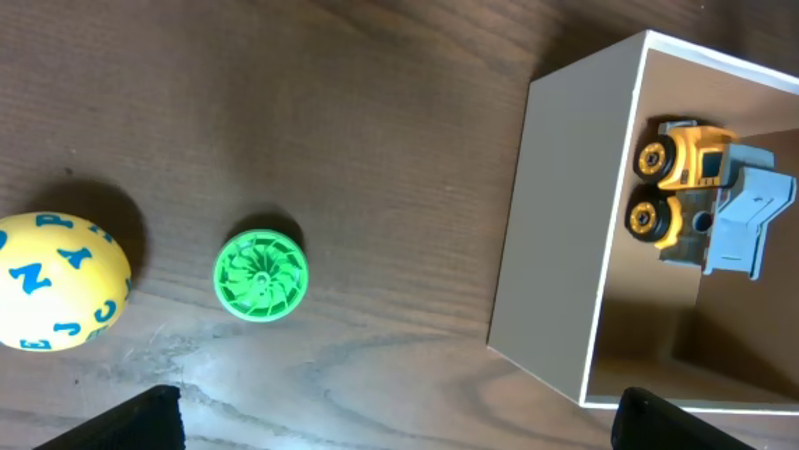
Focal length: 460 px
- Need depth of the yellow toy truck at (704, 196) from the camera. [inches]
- 11.6 in
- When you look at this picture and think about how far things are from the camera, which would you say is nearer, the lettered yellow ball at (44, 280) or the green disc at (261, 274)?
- The lettered yellow ball
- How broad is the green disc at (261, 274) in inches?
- 2.0 in
